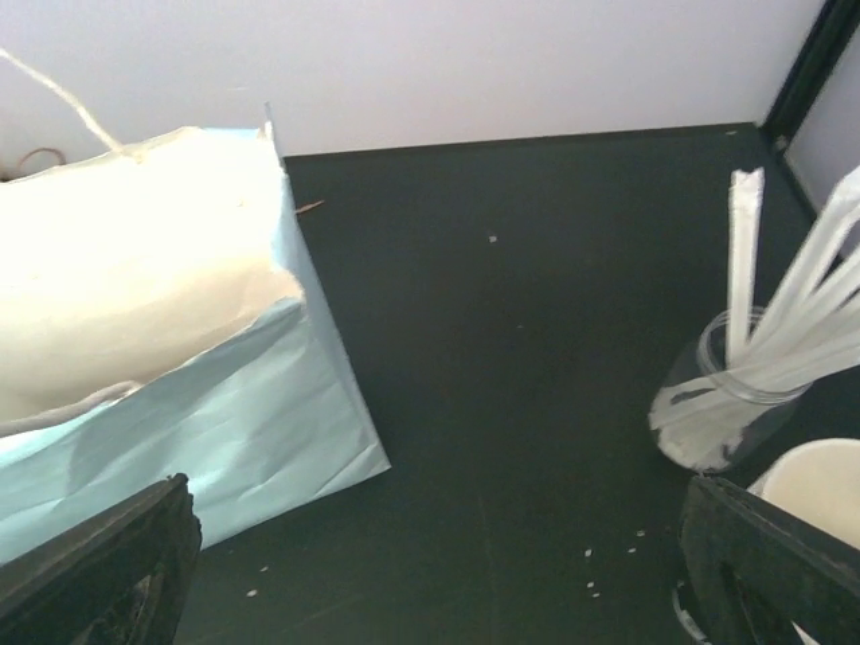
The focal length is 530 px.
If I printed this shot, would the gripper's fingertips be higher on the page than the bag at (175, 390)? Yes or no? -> No
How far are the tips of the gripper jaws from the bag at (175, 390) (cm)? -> Around 15 centimeters
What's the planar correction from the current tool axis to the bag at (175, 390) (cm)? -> Left by 10 centimeters / down by 4 centimeters
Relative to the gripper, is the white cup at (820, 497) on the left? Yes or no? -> No
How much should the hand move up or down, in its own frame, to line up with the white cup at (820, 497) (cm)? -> Down by 10 centimeters
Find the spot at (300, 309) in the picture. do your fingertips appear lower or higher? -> Lower
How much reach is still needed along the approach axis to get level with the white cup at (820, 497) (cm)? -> Around 11 centimeters
